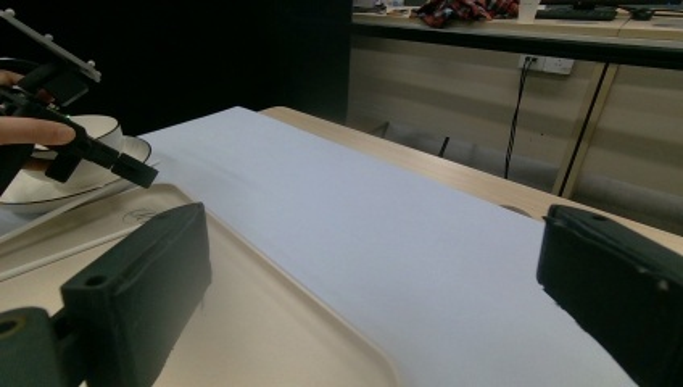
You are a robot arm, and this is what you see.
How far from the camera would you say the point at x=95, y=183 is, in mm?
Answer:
422 millimeters.
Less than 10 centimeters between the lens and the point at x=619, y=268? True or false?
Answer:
True.
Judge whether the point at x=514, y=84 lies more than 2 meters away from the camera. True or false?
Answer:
False.
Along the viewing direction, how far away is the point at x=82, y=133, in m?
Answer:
0.322 meters.
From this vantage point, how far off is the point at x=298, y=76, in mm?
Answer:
1178 millimeters.
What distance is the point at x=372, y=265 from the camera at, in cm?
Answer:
31.7 centimeters.
